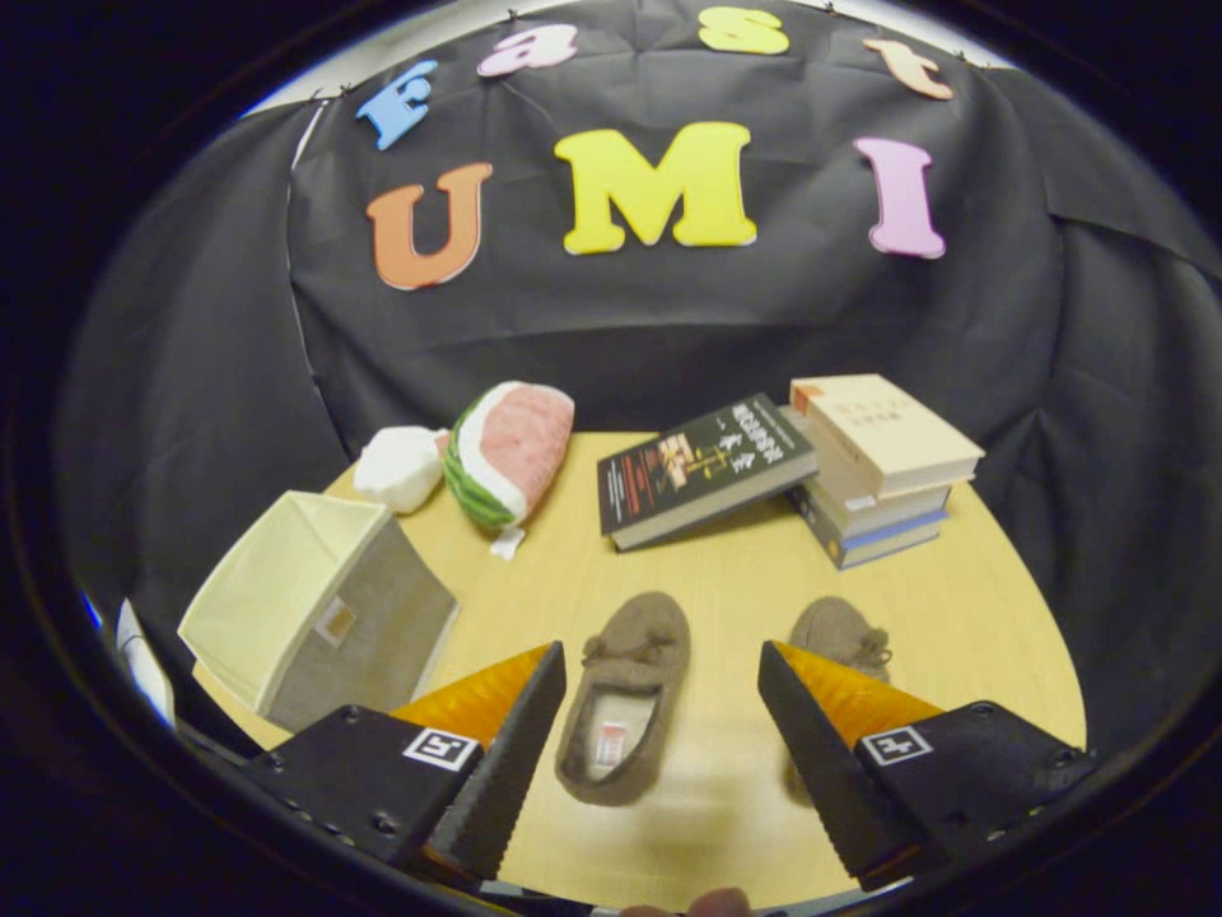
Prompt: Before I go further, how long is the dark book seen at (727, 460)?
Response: Approx. 27.0 centimetres.

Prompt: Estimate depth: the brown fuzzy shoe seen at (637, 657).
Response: Approx. 28.9 centimetres.

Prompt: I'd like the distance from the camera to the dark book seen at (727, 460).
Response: Approx. 49.5 centimetres.

